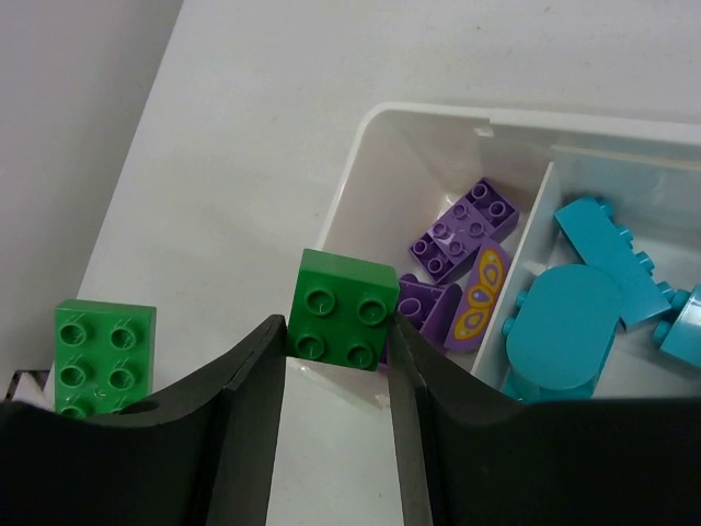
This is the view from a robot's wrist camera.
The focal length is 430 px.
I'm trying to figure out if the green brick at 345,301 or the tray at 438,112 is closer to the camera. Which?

The green brick.

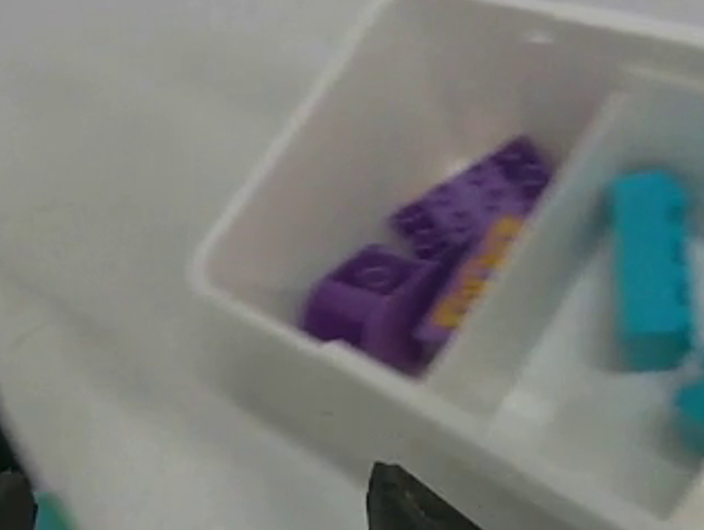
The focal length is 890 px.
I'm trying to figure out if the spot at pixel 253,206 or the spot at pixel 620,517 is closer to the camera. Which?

The spot at pixel 620,517.

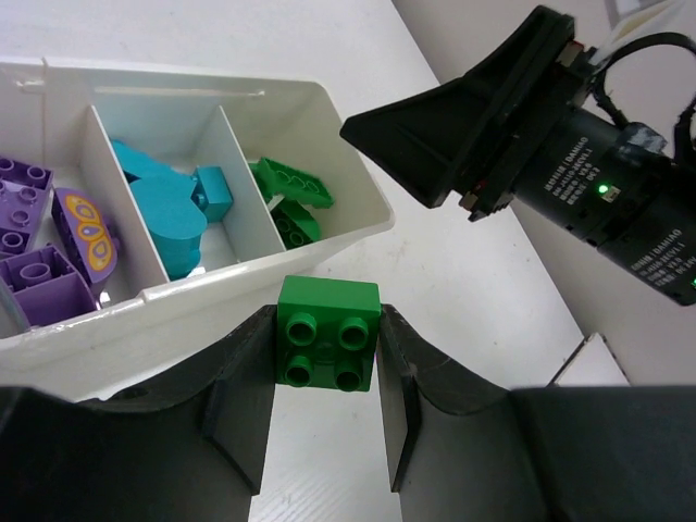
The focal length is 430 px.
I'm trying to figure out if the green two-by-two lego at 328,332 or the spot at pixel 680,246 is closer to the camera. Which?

The green two-by-two lego at 328,332.

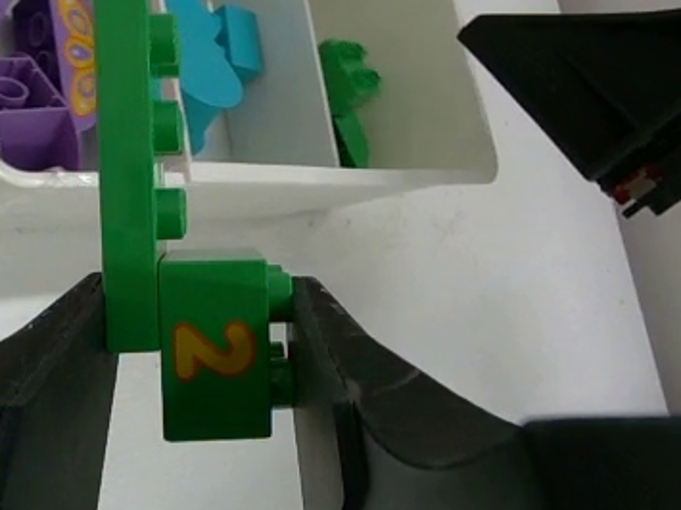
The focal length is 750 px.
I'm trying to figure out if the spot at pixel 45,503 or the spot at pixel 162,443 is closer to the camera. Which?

The spot at pixel 45,503.

